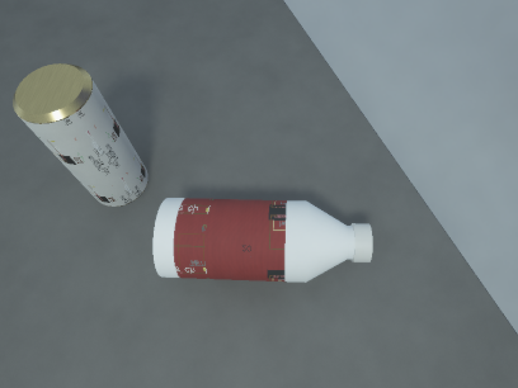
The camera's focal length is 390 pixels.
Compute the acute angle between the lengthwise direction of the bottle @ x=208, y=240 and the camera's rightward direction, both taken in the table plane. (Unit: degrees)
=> 3
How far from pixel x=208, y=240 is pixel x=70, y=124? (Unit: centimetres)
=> 12.2
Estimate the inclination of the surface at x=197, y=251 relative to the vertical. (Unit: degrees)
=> 51
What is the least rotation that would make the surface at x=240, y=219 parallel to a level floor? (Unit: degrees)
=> 6
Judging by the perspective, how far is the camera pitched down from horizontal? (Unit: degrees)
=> 62
